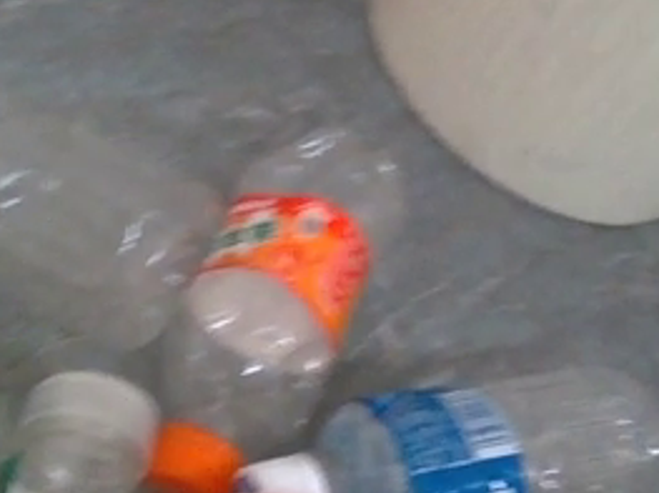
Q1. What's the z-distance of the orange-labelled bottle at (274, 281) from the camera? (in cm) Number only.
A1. 33.7

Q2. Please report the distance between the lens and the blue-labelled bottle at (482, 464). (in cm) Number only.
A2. 31.8

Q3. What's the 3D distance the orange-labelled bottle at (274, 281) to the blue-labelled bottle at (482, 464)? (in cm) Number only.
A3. 9.2

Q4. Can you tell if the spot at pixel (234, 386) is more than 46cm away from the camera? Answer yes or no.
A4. No.

